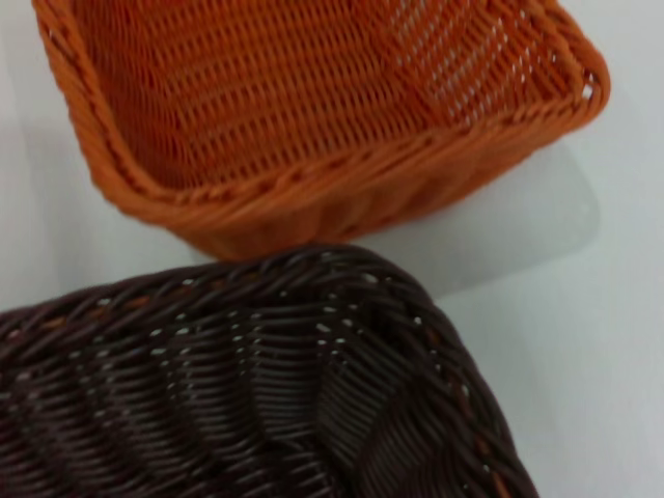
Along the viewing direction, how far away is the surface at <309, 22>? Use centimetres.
Looks like 36.2 cm.
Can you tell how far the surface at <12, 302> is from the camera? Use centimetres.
About 27.9 cm.
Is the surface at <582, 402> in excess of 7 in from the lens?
yes
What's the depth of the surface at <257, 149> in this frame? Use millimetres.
I'd say 317 mm.
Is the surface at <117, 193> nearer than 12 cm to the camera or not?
no
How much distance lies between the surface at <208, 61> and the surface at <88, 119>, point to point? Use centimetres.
It's about 13.3 cm.
